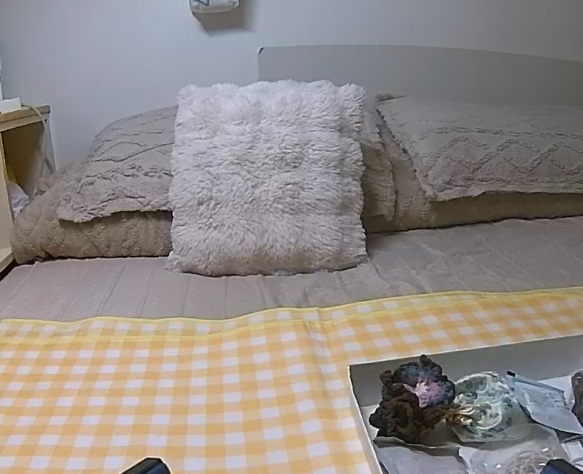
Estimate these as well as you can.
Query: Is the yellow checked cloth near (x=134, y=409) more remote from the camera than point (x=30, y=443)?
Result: Yes.
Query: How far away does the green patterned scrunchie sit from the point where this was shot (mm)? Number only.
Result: 482
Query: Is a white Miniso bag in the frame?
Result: No.
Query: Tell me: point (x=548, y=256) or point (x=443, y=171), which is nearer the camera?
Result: point (x=548, y=256)
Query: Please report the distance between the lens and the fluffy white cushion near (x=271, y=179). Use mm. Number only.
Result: 976
